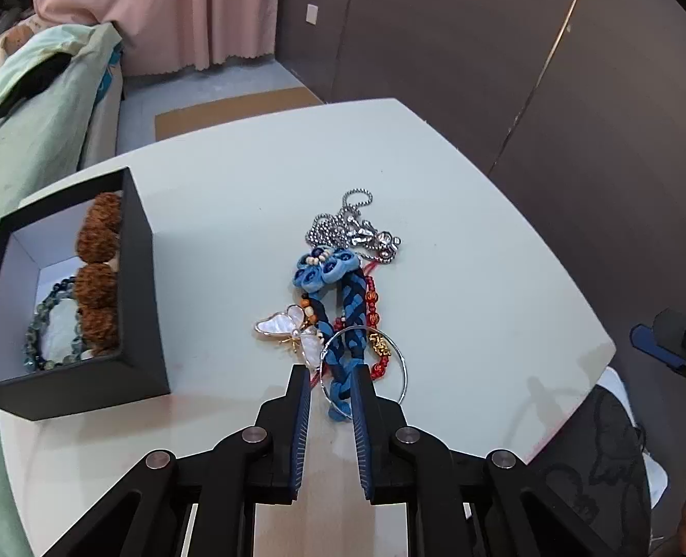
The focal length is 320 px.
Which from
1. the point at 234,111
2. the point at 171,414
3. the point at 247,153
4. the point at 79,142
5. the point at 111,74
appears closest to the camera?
the point at 171,414

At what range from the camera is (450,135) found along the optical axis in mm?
710

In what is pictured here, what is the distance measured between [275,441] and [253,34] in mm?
1757

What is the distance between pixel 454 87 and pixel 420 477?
808 millimetres

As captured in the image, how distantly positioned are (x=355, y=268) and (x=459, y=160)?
0.632 ft

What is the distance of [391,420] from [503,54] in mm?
723

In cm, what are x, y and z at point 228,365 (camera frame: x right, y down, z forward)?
(-6.0, 4.5, 15.4)

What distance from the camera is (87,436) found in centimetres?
11.2

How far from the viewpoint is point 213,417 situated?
0.14 m

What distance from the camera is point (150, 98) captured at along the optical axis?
3.655ft

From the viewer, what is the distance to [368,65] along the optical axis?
866 millimetres

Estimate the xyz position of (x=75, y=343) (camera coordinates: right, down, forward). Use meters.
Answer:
(-0.147, 0.034, 0.126)

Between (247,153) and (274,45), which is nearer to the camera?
(247,153)

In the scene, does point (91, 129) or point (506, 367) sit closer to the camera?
point (506, 367)

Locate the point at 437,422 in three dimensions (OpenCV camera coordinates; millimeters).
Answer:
(51, 77, 153)

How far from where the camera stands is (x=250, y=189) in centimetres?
22.7

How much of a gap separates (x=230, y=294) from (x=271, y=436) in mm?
117

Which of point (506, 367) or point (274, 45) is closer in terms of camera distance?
point (506, 367)

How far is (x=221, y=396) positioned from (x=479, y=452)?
0.14m

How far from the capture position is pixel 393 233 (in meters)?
0.22

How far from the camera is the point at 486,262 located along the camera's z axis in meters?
0.22

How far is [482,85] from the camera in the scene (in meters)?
0.56

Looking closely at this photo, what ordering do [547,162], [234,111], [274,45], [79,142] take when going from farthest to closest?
[274,45], [234,111], [547,162], [79,142]
